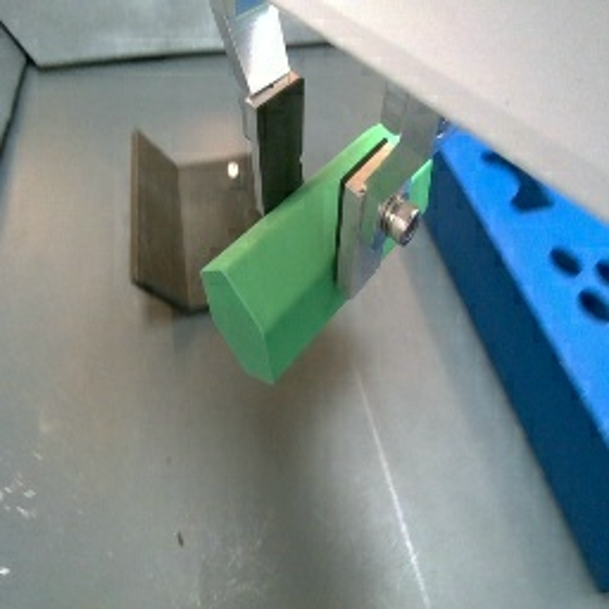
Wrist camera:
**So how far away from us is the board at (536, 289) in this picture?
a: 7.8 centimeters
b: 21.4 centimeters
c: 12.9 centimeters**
b

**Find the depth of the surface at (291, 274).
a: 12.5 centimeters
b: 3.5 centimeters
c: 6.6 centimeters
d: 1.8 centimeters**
a

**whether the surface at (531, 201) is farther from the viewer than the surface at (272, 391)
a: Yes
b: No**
a

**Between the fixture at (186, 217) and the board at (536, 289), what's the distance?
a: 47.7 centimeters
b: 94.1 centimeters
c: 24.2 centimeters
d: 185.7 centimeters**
c

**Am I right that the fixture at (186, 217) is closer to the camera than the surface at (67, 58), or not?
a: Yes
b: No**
a

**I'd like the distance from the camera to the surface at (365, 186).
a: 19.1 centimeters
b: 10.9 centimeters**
b

